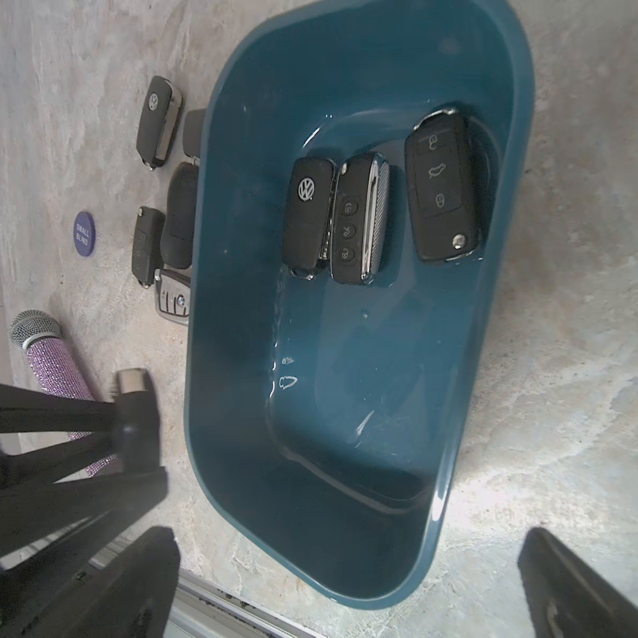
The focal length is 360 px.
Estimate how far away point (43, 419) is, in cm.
17.2
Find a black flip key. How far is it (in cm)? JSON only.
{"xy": [312, 182], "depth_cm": 21.6}
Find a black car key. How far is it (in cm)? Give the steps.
Position in the image: (439, 176)
Edge pixels: (433, 113), (447, 259)
Size in pixels = √((447 - 433)² + (259 - 113)²) = 147 px
Actual size ≈ 6.8 cm
Distance = focal length × actual size / size in pixels = 360 × 6.8 / 147 = 16.7 cm
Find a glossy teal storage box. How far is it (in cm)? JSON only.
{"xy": [329, 373], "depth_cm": 24.2}
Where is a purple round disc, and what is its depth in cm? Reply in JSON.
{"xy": [85, 222], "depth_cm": 43.1}
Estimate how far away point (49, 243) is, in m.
0.499
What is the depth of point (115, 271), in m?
0.404
